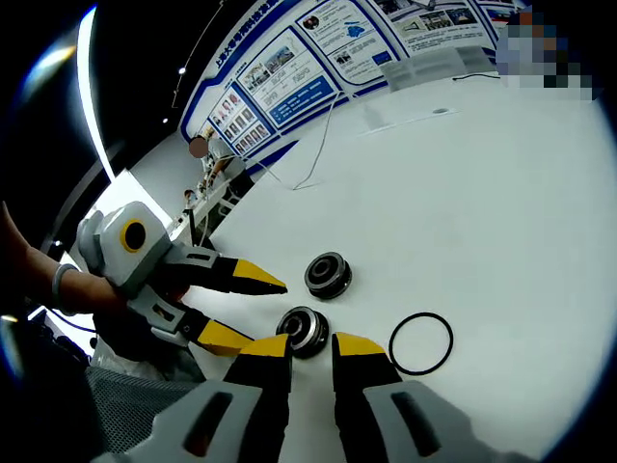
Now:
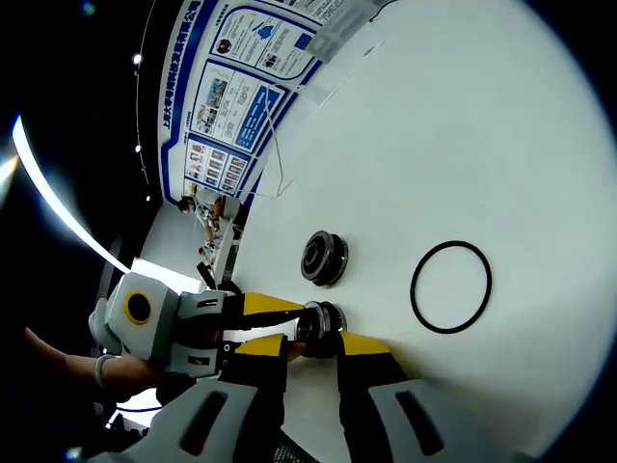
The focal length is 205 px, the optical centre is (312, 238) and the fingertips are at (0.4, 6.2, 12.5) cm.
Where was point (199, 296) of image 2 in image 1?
[191, 248]
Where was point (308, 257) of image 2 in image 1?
[317, 268]
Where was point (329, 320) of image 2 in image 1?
[318, 328]
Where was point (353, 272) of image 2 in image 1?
[348, 297]
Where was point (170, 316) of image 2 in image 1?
[157, 256]
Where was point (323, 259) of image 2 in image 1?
[331, 279]
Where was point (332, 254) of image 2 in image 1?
[339, 278]
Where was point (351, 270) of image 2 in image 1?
[347, 295]
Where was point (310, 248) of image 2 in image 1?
[322, 263]
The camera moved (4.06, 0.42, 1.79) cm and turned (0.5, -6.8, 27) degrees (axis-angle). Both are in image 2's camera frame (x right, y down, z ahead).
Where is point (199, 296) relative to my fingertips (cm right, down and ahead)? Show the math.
In image 1: (191, 248)
Lens distortion: too large to triangulate
Depth by eye ≈ 16.2 cm
Right of the camera ≈ -10.4 cm
Down from the camera ≈ 5.3 cm
From the fingertips = (right, down, depth) - fingertips = (-10.4, 5.3, 16.2) - (0.4, 6.2, 12.5) = (-10.8, -0.9, 3.7) cm
Between the fingers? no
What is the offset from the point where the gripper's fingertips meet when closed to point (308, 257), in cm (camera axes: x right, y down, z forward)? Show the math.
In image 1: (317, 268)
Lens distortion: small
Corrected for the turn = (317, 268) rotated by (-0.5, 6.8, -27) degrees = (354, 259)
Disparity in x = 354 - 308 = 46 px
Pixels from centre = 354 - 312 = 42 px
Depth = (focal length * move right - pixels from centre * move ahead) / disparity = (205 * 4.06 - 42 * 1.79) / 46 = (832.3 - 75.18) / 46 = 757.12 / 46 = 16.5 cm
Right of the camera = (x - centre x) * depth / focal length = (308 - 312) * 16.5 / 205 = -0.3 cm
Down from the camera = (y - centre y) * depth / focal length = (257 - 238) * 16.5 / 205 = 1.5 cm
From the fingertips = (right, down, depth) - fingertips = (-0.3, 1.5, 16.5) - (0.4, 6.2, 12.5) = (-0.7, -4.7, 4.0) cm
Between the fingers? no
